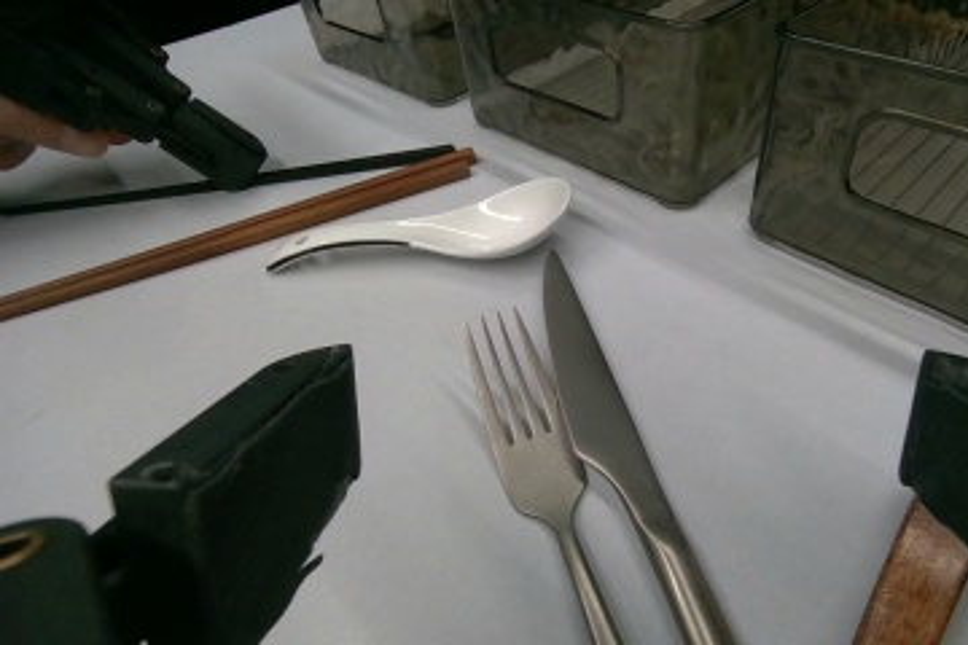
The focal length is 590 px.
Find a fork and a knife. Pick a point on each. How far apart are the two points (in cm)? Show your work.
Fork: pixel (539, 466), depth ≈ 16.8 cm
Knife: pixel (603, 431), depth ≈ 17.2 cm
Gap across the image ≈ 2.1 cm
Depth gap = 17.2 - 16.8 = 0.4 cm
Straight-line distance = sqrt(gap across the image^2 + depth gap^2) = sqrt(2.1^2 + 0.4^2) = 2.1 cm
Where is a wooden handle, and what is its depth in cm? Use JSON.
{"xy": [929, 565], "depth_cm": 13.0}
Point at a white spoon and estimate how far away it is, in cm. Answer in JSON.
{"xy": [496, 227], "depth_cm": 23.3}
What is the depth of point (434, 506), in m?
0.164
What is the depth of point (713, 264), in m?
0.224
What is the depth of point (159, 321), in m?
0.234
